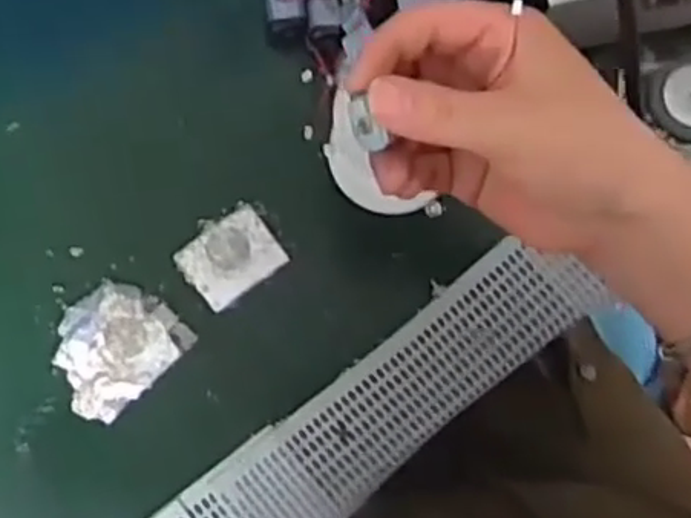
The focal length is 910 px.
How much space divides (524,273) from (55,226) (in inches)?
9.38

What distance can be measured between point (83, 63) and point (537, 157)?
0.257m

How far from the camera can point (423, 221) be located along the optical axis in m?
0.464

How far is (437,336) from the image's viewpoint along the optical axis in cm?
45.8

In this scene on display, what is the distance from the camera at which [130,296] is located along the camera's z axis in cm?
45.1

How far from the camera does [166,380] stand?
448 millimetres

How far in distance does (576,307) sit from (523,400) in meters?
0.152

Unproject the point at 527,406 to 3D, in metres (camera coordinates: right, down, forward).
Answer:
(0.119, 0.097, 0.592)

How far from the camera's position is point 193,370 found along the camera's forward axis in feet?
1.479

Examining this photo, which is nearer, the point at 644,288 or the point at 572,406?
the point at 644,288

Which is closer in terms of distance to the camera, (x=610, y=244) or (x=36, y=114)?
(x=610, y=244)

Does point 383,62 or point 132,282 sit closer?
point 383,62

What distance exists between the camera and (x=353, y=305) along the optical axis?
460mm

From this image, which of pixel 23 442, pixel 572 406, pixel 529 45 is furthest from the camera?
pixel 572 406

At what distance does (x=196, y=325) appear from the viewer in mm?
454

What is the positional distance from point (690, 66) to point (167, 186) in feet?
0.878

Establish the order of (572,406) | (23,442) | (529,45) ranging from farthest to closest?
(572,406), (23,442), (529,45)

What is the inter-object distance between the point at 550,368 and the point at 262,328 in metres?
0.236

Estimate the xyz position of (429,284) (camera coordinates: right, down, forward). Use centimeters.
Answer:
(4.3, 1.3, 46.3)

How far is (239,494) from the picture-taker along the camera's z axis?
44.2cm

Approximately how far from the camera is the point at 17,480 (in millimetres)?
438

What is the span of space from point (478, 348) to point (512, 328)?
0.020 meters

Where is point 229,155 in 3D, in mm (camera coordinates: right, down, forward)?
(-59, -52, 463)
